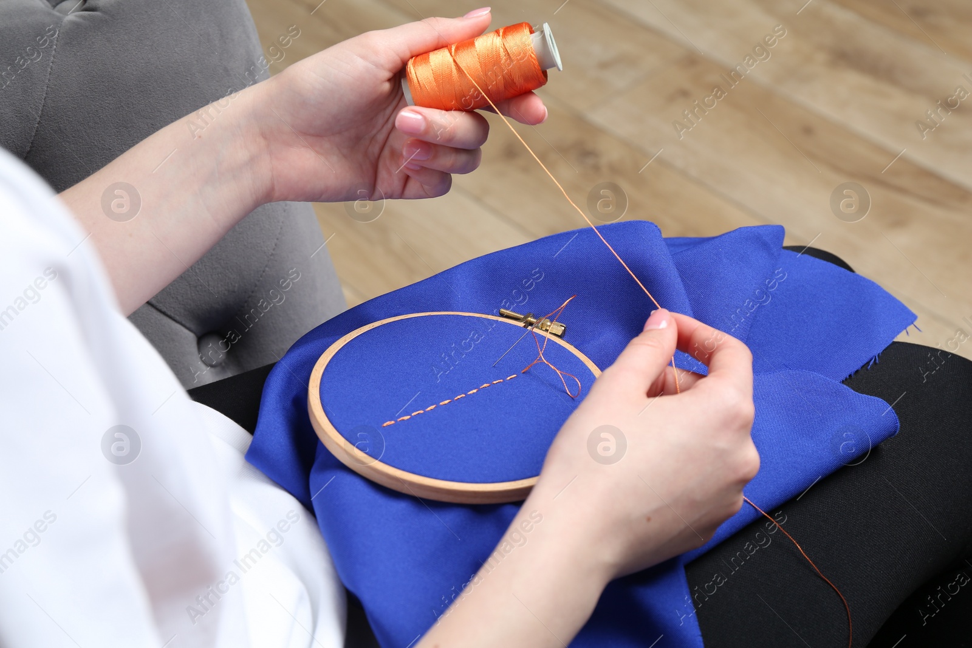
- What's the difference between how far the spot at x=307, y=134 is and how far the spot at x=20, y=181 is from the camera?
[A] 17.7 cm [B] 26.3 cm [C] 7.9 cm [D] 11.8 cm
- B
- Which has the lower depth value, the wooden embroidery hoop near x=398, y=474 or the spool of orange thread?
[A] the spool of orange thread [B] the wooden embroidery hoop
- B
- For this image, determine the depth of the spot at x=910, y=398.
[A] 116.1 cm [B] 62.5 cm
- B
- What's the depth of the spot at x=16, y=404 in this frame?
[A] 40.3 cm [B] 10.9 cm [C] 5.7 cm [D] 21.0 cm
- A
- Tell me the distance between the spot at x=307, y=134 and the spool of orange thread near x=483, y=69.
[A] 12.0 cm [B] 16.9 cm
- A
